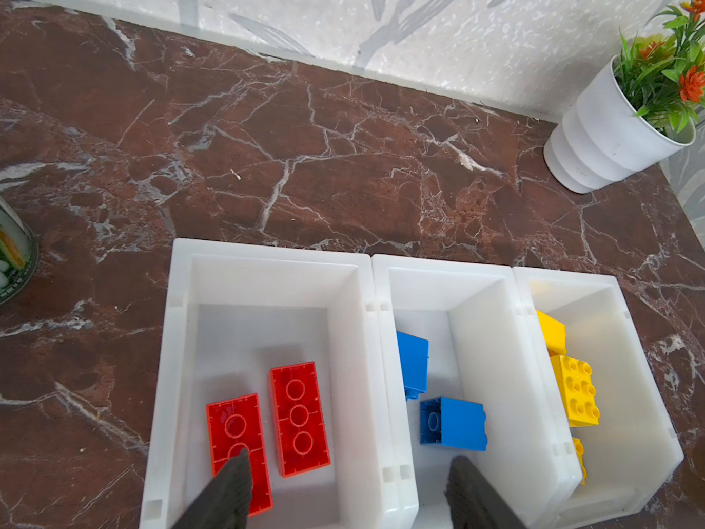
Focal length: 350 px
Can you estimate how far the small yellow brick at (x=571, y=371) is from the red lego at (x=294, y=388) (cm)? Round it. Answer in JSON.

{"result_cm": 23}

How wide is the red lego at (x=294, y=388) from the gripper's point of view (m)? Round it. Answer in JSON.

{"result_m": 0.03}

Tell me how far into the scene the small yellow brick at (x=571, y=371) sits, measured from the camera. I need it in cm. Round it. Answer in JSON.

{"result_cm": 29}

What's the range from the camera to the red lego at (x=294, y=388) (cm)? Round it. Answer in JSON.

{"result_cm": 24}

